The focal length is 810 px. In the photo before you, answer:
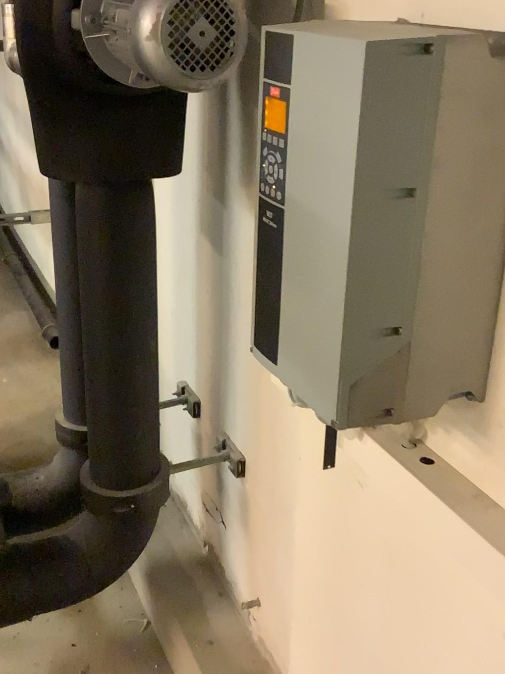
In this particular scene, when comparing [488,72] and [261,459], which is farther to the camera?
[261,459]

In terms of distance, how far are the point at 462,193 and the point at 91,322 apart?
92 cm

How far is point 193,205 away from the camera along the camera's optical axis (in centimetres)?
185

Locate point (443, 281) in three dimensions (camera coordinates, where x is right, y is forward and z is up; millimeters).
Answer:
(205, 868, 60)

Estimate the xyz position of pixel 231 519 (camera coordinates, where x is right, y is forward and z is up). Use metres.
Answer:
(-0.05, 1.97, -0.44)

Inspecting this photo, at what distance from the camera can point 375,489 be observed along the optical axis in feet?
3.97

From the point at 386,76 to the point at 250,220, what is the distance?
85 centimetres

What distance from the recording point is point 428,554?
1.12 meters

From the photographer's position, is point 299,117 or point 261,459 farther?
point 261,459

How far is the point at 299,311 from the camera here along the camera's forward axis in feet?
3.04

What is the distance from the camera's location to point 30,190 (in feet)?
12.2

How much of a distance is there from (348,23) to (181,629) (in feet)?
4.97

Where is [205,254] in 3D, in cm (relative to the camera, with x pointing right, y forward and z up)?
(-11, 188, 19)

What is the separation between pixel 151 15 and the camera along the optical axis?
1.02 metres

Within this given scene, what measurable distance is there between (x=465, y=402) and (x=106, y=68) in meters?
0.67

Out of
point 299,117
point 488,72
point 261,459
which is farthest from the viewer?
point 261,459

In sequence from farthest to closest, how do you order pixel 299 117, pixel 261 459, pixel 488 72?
1. pixel 261 459
2. pixel 299 117
3. pixel 488 72

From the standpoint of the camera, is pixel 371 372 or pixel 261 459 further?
pixel 261 459

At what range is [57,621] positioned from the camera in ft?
6.94

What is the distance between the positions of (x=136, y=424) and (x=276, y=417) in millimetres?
312

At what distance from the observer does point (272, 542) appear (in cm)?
170

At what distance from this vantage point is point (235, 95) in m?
1.58

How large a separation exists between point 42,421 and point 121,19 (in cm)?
214
